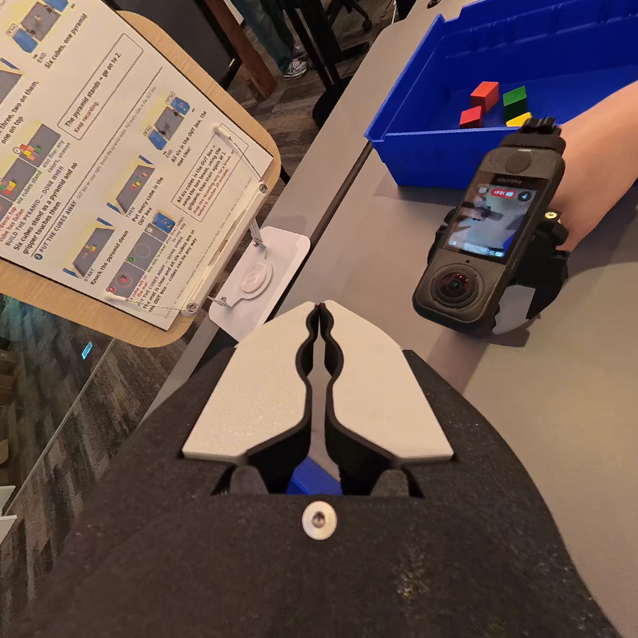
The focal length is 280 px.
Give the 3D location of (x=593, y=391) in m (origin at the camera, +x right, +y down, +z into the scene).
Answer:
(0.242, 0.064, 0.246)

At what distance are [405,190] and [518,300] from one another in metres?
0.283

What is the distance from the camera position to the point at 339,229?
487mm

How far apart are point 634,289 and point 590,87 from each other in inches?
10.93

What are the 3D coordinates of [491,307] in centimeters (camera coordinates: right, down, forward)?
(9.5, -0.6, 15.4)

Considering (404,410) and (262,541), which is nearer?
(262,541)

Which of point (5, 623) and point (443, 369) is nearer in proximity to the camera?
point (443, 369)

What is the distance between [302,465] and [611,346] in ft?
1.092

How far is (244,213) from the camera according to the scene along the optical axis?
1.283 feet

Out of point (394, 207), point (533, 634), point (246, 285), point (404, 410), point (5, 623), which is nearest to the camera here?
point (533, 634)

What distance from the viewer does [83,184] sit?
12.50 inches

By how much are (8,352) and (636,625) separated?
6.020 meters

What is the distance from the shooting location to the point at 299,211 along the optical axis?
56.8cm

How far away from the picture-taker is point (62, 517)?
1902mm

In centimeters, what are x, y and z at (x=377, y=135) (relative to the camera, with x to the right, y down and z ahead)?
(8.2, -25.6, 39.7)

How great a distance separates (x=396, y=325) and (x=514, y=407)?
151 millimetres

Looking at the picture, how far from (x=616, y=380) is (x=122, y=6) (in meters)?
1.020

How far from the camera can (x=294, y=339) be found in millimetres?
100

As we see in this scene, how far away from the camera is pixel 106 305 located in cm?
34.5

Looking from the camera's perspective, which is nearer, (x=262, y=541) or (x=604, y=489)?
(x=262, y=541)

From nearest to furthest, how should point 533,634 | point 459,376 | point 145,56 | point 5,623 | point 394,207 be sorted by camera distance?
point 533,634
point 459,376
point 145,56
point 394,207
point 5,623

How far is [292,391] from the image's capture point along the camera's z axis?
0.262 ft

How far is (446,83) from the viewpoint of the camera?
1.488 ft
